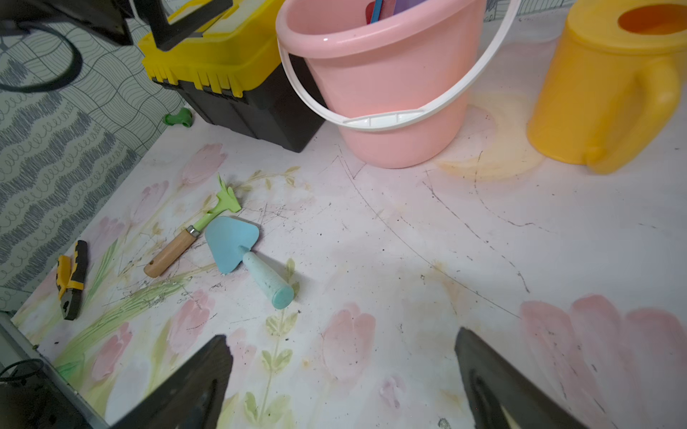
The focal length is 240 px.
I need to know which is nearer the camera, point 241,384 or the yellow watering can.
The yellow watering can.
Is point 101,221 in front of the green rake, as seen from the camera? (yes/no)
No.
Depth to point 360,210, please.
About 31.8 cm.
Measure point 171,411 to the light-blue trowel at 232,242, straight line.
About 31.1 cm.
